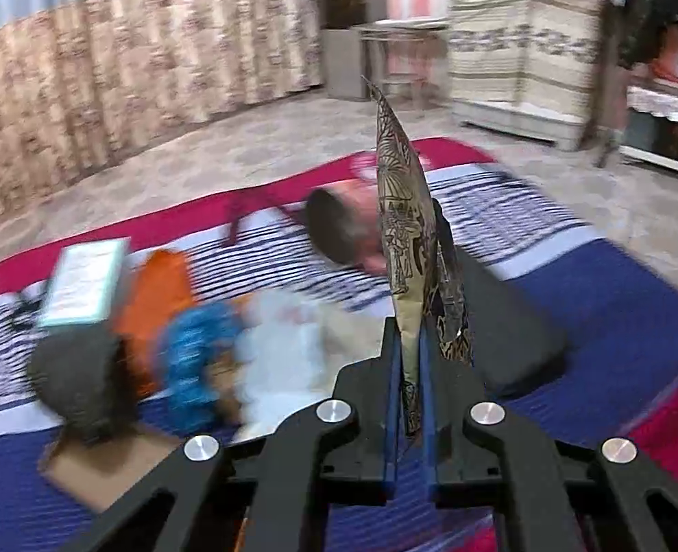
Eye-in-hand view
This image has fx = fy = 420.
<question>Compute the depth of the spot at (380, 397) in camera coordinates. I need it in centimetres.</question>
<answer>8.5</answer>
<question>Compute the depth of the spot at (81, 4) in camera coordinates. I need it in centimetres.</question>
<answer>155.0</answer>
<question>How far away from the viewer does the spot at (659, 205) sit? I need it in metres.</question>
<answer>1.367</answer>
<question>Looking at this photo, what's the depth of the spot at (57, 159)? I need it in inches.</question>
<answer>73.4</answer>
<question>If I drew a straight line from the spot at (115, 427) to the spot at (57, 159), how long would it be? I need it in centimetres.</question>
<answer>222.2</answer>
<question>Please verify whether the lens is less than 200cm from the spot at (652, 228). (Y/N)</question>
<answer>Y</answer>
